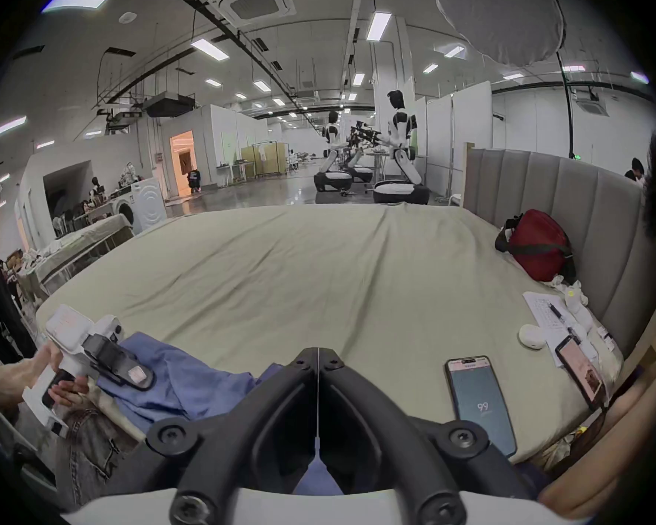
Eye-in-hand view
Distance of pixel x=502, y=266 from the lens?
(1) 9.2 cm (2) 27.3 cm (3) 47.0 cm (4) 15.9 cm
(3)
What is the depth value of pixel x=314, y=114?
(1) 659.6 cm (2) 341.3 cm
(1)
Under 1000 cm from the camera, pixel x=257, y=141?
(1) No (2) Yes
(2)
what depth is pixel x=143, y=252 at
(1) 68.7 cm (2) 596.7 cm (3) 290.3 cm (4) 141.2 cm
(1)
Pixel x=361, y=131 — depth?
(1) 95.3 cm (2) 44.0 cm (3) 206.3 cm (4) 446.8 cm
(3)
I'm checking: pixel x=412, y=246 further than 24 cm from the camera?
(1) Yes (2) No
(1)
